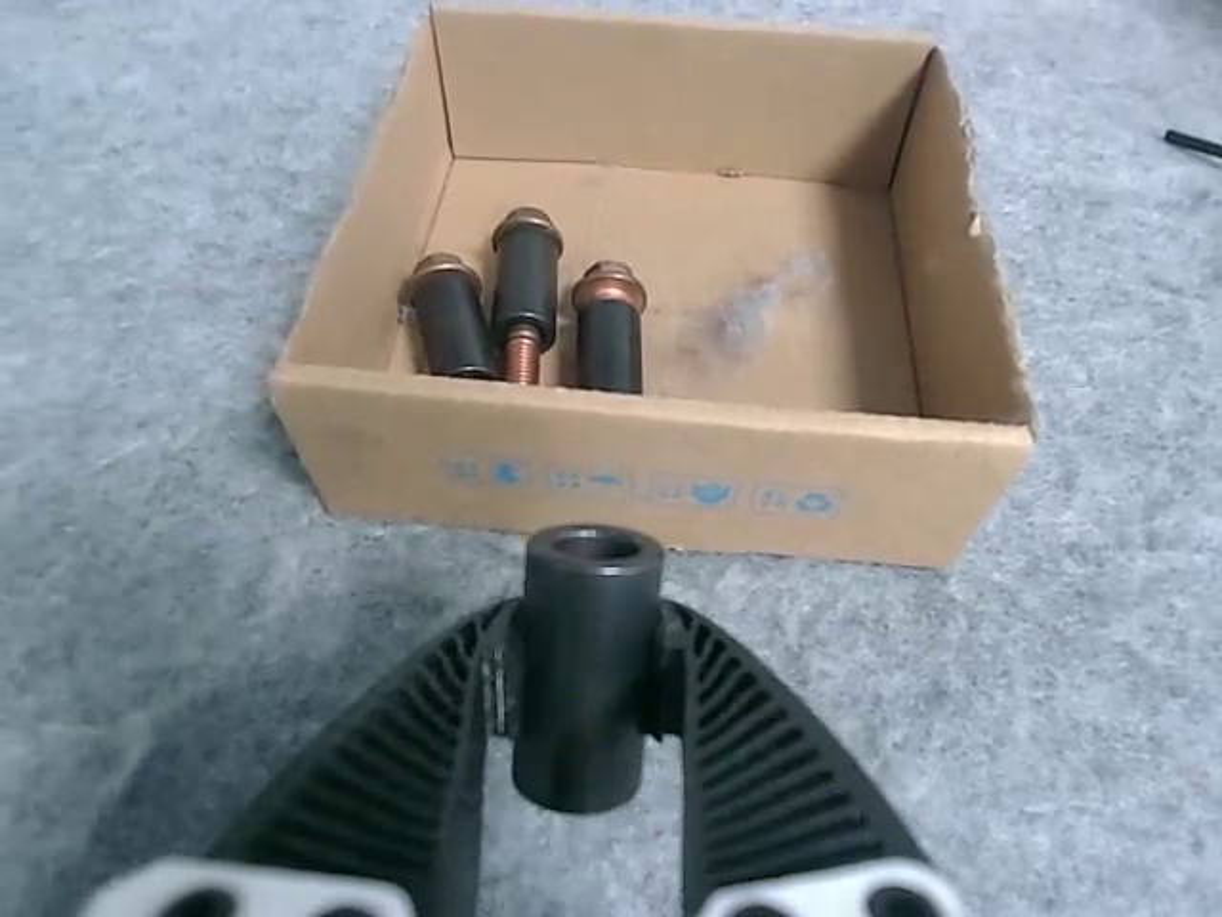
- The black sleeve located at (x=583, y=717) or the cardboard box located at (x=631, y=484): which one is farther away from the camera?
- the cardboard box
